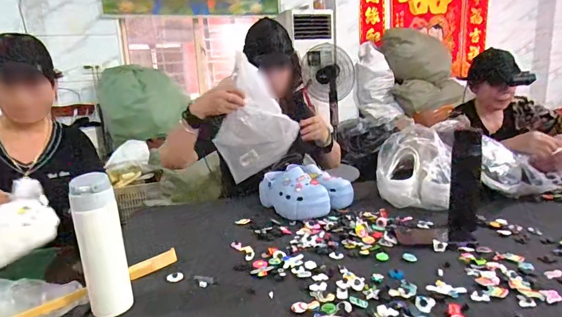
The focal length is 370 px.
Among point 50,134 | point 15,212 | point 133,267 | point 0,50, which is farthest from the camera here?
point 50,134

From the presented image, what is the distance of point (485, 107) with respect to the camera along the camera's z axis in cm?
146.3

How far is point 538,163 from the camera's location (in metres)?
1.16

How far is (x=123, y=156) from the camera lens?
102.96 inches

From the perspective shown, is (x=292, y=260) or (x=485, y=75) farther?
(x=485, y=75)

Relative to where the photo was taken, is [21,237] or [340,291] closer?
[340,291]

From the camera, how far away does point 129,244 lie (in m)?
0.89

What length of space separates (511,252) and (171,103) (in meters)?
2.54

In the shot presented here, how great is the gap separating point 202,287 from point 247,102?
539mm

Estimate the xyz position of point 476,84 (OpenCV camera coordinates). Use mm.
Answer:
(752, -285, 1423)

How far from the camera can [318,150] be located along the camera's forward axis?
50.68 inches

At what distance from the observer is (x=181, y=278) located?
27.57 inches

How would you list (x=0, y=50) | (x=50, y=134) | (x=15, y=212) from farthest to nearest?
1. (x=50, y=134)
2. (x=0, y=50)
3. (x=15, y=212)

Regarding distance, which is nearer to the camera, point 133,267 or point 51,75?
point 133,267

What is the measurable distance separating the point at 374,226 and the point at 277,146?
0.37m

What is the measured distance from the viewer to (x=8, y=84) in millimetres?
1003

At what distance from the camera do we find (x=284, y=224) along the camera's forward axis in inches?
36.06

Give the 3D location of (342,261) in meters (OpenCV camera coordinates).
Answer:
(0.121, 0.204, 0.733)

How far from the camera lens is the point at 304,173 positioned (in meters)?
1.00

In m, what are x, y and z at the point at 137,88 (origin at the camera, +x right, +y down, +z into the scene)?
(-1.035, -0.501, 2.672)

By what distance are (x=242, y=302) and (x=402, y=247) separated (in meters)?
0.36

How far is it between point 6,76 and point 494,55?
1.53 meters

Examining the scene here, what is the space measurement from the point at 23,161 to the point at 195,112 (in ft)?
2.00
